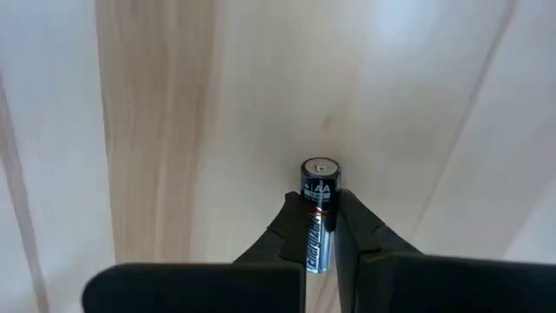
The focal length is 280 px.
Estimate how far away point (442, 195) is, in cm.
11.3
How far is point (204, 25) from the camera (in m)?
0.093
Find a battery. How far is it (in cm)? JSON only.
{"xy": [321, 169], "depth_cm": 9.7}
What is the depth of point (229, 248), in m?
0.129
